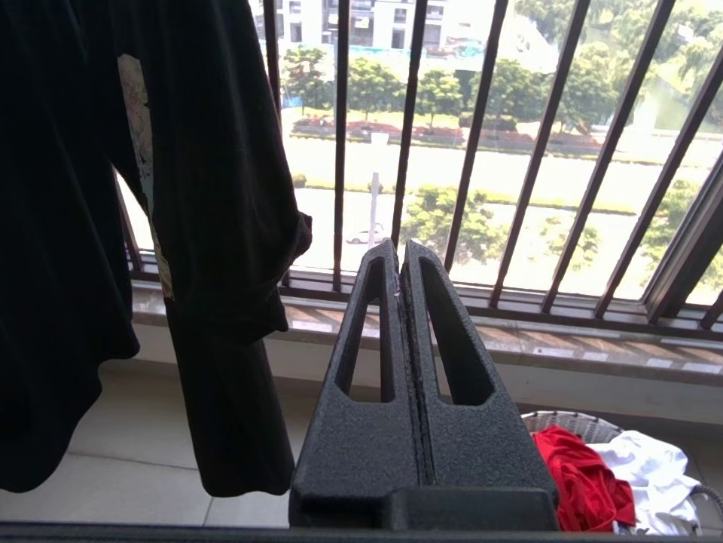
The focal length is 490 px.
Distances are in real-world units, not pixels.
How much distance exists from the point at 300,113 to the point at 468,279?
21.69 inches

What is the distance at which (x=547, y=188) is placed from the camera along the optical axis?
101.3 cm

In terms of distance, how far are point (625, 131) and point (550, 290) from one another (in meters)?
0.38

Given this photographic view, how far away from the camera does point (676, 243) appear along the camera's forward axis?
3.612 feet

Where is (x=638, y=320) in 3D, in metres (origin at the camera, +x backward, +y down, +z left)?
(-1.162, 0.115, -0.647)

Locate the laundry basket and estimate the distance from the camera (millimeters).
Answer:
(569, 424), 950 millimeters

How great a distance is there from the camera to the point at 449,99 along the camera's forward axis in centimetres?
90.3

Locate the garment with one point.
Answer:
(581, 482)

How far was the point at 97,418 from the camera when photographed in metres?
1.23

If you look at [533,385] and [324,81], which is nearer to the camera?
[324,81]

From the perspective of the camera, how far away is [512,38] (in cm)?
82.8

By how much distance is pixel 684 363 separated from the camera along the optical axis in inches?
44.85

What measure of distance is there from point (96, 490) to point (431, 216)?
0.98m

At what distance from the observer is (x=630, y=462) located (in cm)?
86.4

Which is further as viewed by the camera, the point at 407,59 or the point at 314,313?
the point at 314,313

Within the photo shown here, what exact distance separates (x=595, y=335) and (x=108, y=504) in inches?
46.63

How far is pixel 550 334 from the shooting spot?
3.873 feet

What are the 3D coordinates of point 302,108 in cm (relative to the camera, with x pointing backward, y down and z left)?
(-93.6, -30.9, 11.3)
